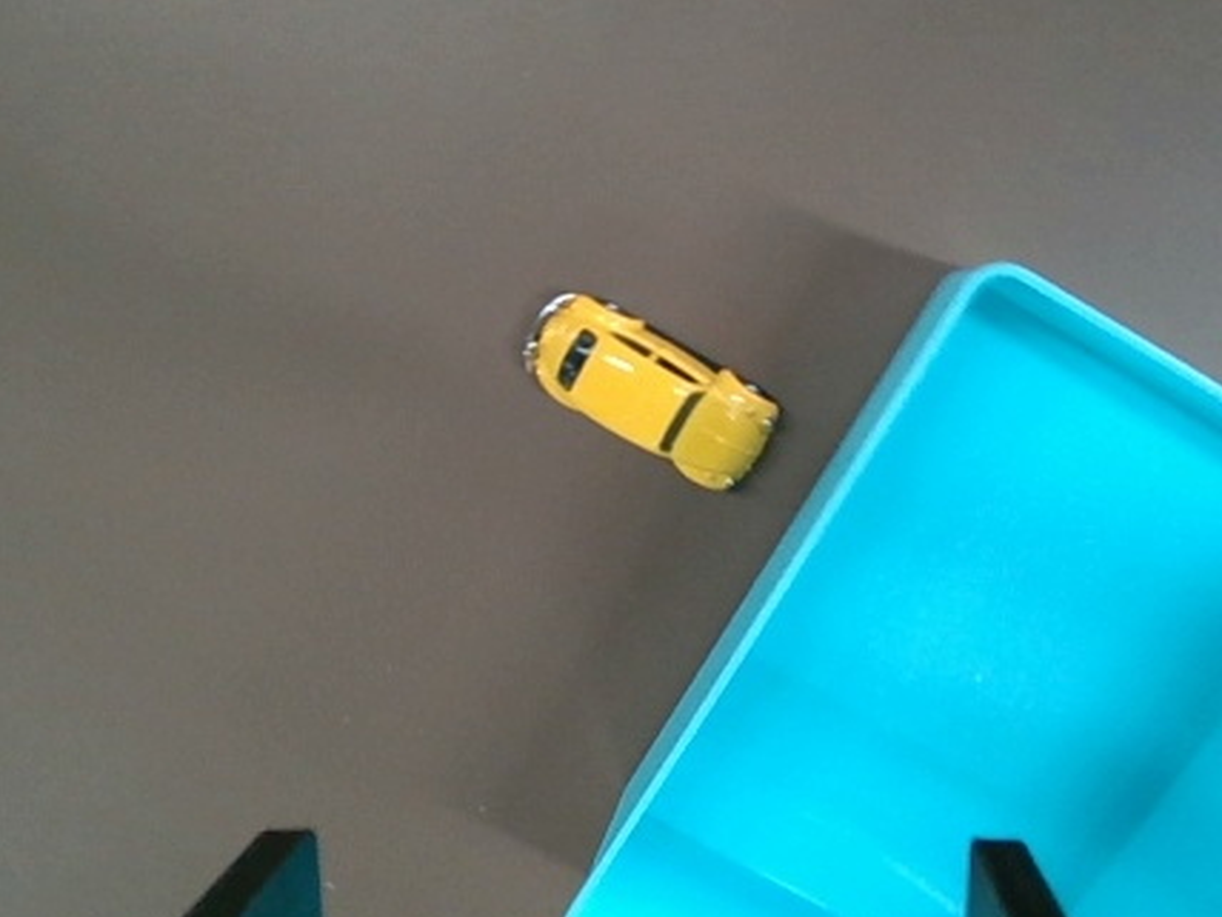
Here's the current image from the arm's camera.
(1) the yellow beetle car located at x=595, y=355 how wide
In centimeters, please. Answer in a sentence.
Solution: A grasp on the yellow beetle car located at x=595, y=355 requires a jaw opening of about 4.4 centimeters.
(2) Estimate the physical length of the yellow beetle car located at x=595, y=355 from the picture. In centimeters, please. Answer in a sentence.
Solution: The overall length of the yellow beetle car located at x=595, y=355 works out to 10.9 centimeters.
